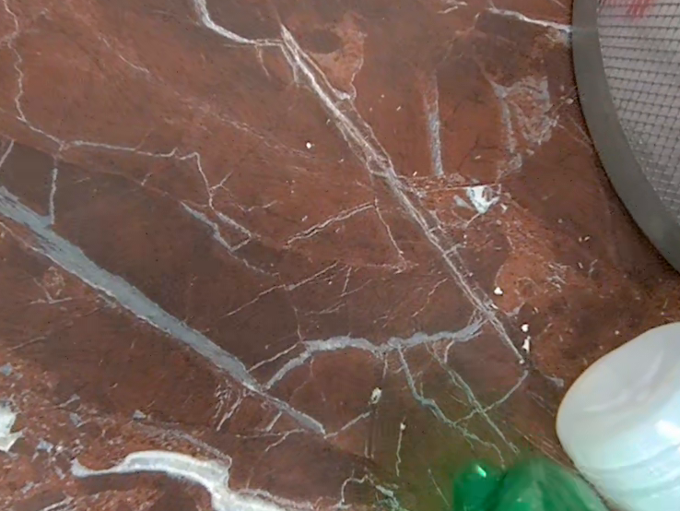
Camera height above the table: 20.0 cm
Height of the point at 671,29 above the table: 4.5 cm
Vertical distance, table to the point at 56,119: 0.0 cm
